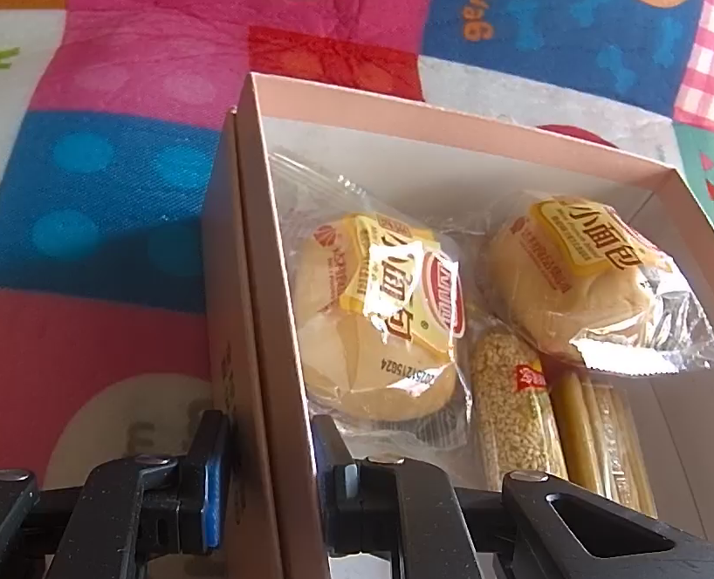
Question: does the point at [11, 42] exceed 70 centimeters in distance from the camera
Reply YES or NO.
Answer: NO

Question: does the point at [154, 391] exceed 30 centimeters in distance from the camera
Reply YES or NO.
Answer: NO

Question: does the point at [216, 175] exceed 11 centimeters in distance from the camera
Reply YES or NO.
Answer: YES

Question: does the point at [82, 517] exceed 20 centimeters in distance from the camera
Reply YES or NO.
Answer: NO

